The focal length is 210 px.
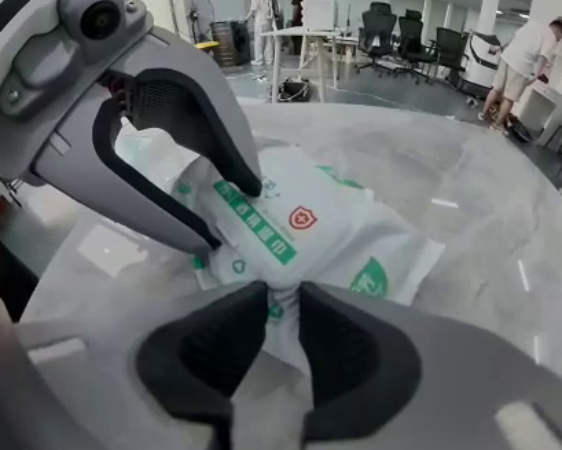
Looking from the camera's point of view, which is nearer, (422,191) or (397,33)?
(422,191)

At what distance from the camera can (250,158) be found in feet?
0.392

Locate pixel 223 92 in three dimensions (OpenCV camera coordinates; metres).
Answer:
(-0.035, -0.077, 0.103)

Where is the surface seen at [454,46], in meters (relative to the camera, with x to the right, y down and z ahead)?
(2.995, -2.822, 2.011)

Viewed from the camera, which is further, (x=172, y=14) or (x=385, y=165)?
(x=172, y=14)

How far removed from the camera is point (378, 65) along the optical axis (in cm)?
287.4

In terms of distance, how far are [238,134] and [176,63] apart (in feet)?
0.176

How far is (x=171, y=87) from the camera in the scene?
0.090 metres

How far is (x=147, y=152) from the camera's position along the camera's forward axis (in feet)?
0.821

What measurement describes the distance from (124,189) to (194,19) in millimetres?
4420

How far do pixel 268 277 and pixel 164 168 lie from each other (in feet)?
0.660

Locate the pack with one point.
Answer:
[337,227]

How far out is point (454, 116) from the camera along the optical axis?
1.868m

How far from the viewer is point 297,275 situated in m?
0.111

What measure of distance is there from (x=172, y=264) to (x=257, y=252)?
0.276 feet

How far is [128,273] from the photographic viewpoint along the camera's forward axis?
151 mm

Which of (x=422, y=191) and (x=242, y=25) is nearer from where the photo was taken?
(x=422, y=191)

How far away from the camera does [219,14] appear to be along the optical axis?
112.65 inches
